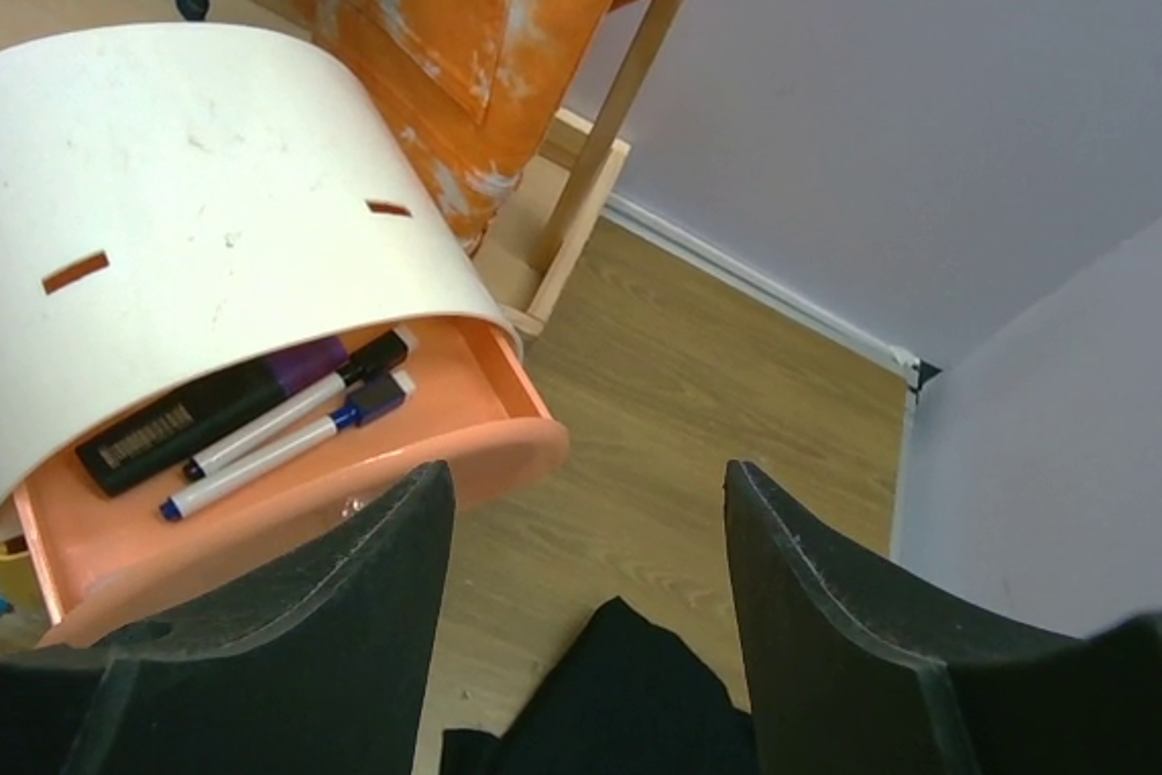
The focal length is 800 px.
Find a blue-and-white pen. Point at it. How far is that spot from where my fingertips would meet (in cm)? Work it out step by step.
Where the fingertips would meet: at (585, 480), depth ≈ 14.9 cm
Blue-and-white pen: at (383, 391), depth ≈ 34.5 cm
Ahead = object depth − fingertip depth = 34.5 − 14.9 = 19.6 cm
Right of the fingertips ≈ -9.5 cm
Down from the fingertips ≈ -1.2 cm
Straight-line distance = √(ahead² + right² + down²) = √(19.6² + (-9.5)² + (-1.2)²) = 21.8 cm
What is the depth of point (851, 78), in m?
0.595
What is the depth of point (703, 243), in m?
0.750
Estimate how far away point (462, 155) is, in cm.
47.0
